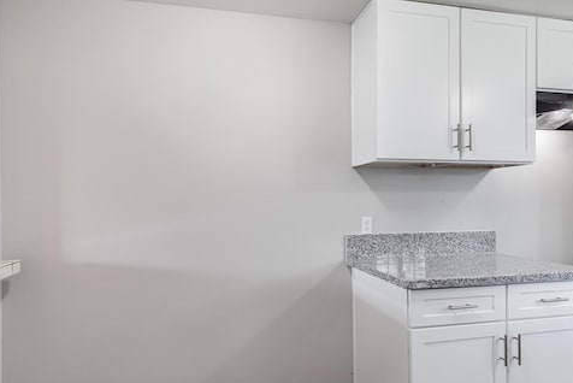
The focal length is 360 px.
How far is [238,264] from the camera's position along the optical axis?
6.96 feet

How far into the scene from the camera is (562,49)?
2.31 meters

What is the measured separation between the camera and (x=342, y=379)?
2254mm

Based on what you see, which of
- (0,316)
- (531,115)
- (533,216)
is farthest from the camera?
(533,216)

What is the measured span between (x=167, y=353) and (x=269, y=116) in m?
1.48

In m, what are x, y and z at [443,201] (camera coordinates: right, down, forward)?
(1.03, 0.07, 2.43)

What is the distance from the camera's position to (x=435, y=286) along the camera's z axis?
1660mm

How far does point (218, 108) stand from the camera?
2110 millimetres

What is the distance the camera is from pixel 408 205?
2382mm

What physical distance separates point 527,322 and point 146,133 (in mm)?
2180

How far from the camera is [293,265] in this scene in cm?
220

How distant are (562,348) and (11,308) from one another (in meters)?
2.80

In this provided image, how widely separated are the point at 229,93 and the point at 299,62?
1.56 ft

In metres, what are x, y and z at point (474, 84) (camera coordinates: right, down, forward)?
(1.07, -0.61, 2.13)

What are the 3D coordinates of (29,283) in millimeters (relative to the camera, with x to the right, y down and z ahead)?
(-1343, 480, 1839)

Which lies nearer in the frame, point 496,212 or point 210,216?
point 210,216

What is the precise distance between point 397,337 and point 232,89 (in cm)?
160

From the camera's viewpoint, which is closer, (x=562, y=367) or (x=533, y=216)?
(x=562, y=367)

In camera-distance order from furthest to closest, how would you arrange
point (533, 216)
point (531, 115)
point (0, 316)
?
point (533, 216) → point (531, 115) → point (0, 316)

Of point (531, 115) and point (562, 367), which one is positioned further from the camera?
point (531, 115)

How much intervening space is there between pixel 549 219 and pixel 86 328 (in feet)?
10.1

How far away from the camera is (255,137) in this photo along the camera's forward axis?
2.16 metres

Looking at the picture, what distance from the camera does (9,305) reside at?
5.95ft
